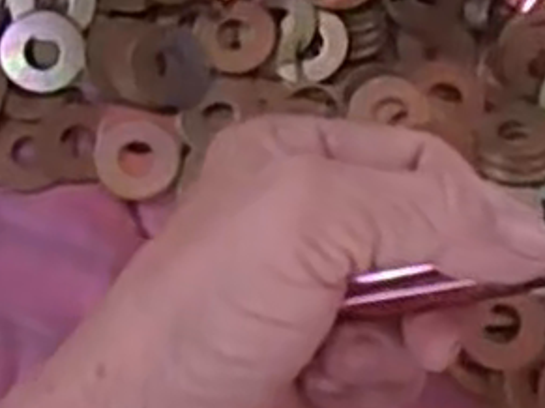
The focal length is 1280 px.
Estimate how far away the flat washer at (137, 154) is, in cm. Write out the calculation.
Edges: (136, 110), (136, 201)
Real span ≈ 2.6 cm
Span in the image = 201 - 110 = 91 px
Distance from the camera = focal length · real span / span in the image = 1280 · 2.6 / 91 = 36.6 cm
